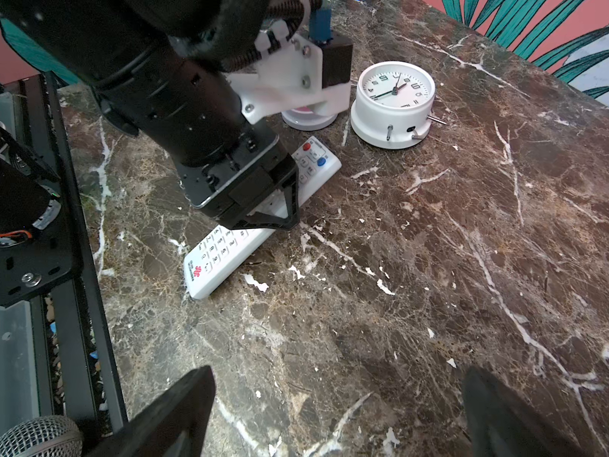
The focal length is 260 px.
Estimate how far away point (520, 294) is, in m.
0.26
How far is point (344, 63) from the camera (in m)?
0.18
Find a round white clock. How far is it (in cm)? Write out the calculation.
Location: (396, 88)
Opposite edges: (386, 148), (398, 61)
Apparent size = √((398 - 386)² + (148 - 61)²) = 88 px
Physical size ≈ 12.2 cm
Depth = focal length × physical size / apparent size = 260 × 12.2 / 88 = 36.0 cm
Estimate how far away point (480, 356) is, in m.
0.23
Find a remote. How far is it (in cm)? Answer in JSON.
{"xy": [226, 246], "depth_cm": 24.6}
